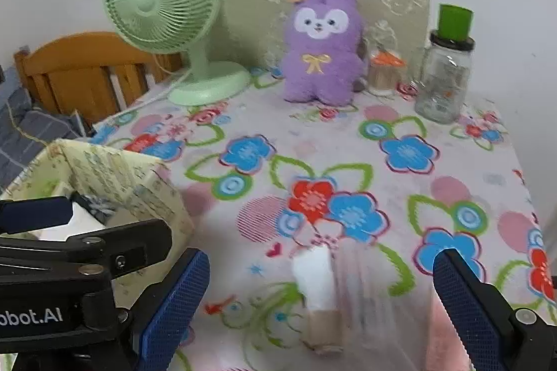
Input: What's the actual width across the small orange-capped container at (385, 72) in centimeters? Number only.
Output: 6.1
Input: Which is closer to the camera if you compare the white roll at (317, 285) and the purple plush at (320, 49)?
Output: white roll
Input: What's the depth of the pink cloth at (442, 346) in this frame in centimeters? Number only.
Output: 20.6
Input: Need depth of the small orange-capped container at (385, 72) from the camera. Report lengths in centimeters. Number only.
Output: 50.6
